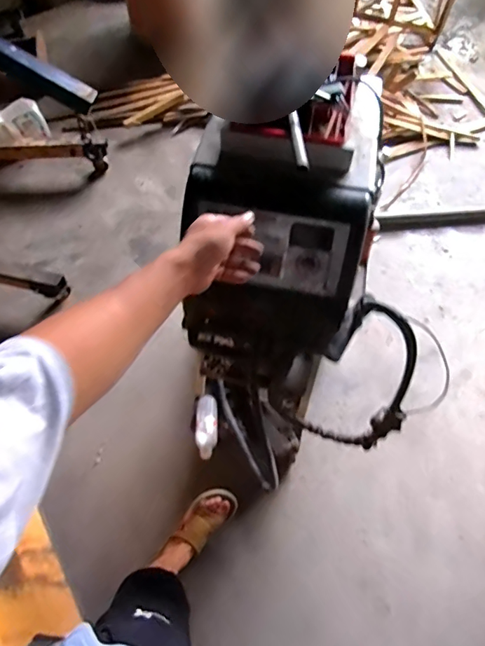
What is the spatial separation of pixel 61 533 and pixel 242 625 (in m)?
0.57

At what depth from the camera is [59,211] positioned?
6.583ft

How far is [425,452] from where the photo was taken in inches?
58.58

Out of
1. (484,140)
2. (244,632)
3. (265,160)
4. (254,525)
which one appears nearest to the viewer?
(265,160)

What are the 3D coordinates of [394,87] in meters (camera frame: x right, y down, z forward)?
(0.768, -1.188, 2.331)

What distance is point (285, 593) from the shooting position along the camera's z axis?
1.32 m

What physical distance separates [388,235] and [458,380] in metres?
0.66

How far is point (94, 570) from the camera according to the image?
1.25 meters

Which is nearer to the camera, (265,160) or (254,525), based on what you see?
(265,160)

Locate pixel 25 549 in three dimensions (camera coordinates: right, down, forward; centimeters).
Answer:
(-48.4, 50.6, 103.3)

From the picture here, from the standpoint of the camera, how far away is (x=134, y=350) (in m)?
0.49

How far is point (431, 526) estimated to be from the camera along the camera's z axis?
138.6 centimetres

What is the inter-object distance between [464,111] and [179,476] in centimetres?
225.0

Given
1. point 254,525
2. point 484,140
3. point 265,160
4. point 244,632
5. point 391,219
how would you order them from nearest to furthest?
point 265,160
point 244,632
point 254,525
point 391,219
point 484,140

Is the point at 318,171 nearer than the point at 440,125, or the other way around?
the point at 318,171

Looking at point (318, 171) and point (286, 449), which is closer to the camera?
point (318, 171)

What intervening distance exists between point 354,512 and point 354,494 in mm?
51

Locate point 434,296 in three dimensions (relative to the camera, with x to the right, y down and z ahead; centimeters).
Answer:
(73.6, -10.1, 177.5)

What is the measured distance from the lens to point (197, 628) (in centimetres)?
131.6

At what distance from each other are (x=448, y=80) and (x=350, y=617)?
253.7cm

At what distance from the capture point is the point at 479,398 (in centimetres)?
153.2

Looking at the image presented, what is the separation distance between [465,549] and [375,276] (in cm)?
96.4

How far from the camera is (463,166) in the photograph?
2142mm
